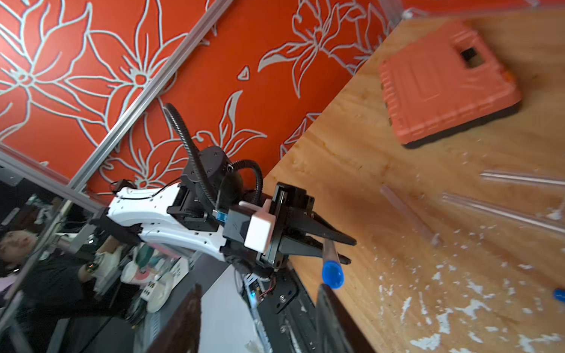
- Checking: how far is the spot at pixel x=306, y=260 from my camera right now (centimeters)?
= 57.5
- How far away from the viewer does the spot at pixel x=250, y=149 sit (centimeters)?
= 83.5
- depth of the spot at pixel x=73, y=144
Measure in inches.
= 24.1
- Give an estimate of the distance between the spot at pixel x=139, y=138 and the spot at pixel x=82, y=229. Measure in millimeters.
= 379
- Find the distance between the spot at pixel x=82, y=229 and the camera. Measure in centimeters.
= 78.7
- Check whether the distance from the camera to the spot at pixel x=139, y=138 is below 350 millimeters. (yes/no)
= no
